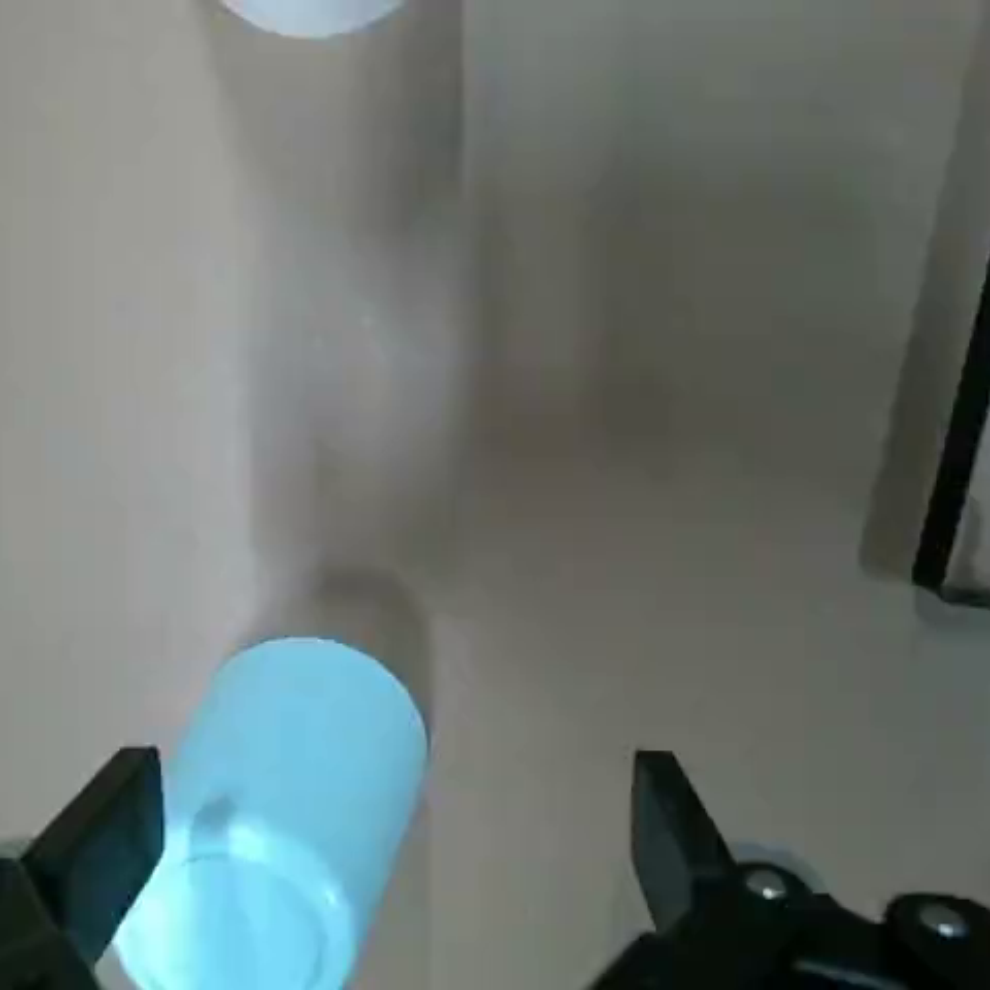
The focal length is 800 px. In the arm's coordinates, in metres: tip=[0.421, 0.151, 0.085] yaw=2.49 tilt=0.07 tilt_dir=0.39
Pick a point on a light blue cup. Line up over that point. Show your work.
Light blue cup: at (298, 768)
Going straight down, the gripper lands at: (433, 619)
Gap right in the image ≈ -0.029 m
Gap up in the image ≈ -0.018 m
Image right, in the arm's axes = (cos(yaw), sin(yaw)) = (cos(2.49), sin(2.49)) = (-0.795, 0.606)
Image up, in the arm's axes = (-sin(yaw), cos(yaw)) = (-0.606, -0.795)
Move = gap right · image right + gap up · image up = -0.029 · (-0.795, 0.606) + (-0.018) · (-0.606, -0.795) = (0.034, -0.003) m
Goal = tip + move = (0.421, 0.151) + (0.034, -0.003) = (0.455, 0.148) m
Distance to move = √(0.034² + (-0.003)²) = 0.034 m
Lined up to begin with (within 0.02 m)? 0.034 ≥ 0.02, so no
